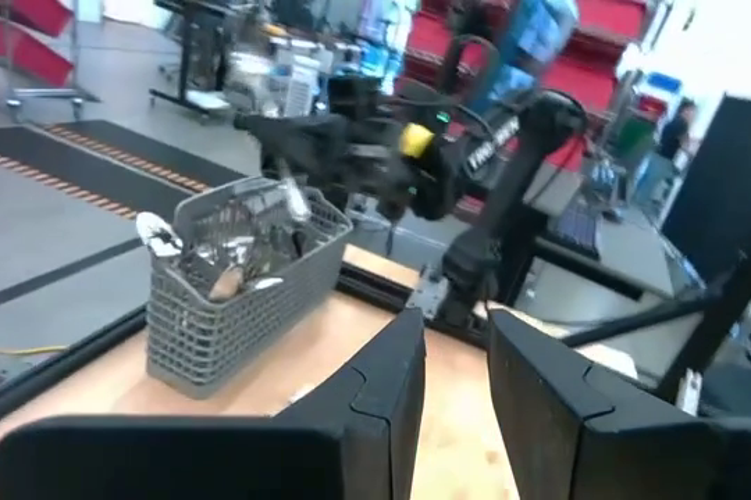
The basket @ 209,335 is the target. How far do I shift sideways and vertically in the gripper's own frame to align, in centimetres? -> 22.7 centimetres to the left, 18.2 centimetres down.
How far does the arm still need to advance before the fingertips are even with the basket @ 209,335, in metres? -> 0.310 metres.
